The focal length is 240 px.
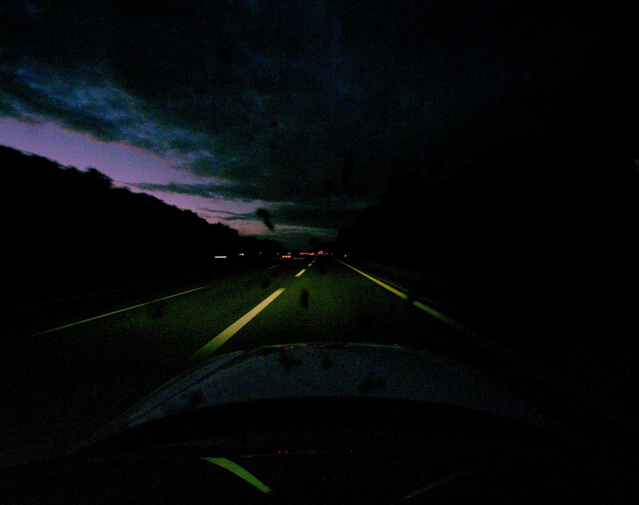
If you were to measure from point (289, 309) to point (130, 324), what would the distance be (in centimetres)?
360

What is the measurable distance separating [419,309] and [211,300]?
6435 mm

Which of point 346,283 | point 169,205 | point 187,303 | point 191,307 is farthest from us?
point 169,205

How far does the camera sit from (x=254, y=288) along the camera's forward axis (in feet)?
35.2

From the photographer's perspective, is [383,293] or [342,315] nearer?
[342,315]

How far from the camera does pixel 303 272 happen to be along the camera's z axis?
1911 cm

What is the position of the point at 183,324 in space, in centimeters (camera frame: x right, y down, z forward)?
(-307, 159, 522)

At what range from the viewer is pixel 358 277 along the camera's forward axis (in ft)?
46.9

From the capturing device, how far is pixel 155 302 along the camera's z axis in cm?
776

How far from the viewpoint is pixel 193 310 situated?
6.63 meters

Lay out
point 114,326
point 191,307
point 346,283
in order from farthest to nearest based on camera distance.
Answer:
point 346,283 > point 191,307 > point 114,326

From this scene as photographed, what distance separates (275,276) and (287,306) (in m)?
9.25

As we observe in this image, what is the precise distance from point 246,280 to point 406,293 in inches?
349

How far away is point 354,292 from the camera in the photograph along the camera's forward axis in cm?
911

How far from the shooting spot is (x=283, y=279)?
13.8 metres

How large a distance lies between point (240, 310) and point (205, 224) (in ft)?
272

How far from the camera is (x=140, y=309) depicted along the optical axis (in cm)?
681

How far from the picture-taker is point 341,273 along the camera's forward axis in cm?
1720

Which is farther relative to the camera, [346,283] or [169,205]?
[169,205]

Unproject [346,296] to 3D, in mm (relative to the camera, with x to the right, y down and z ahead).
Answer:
(789, 1547, 8291)

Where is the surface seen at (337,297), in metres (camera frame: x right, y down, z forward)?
(0.46, 1.57, 8.14)

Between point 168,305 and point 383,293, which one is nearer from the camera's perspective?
point 168,305

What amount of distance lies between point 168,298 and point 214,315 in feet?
12.7
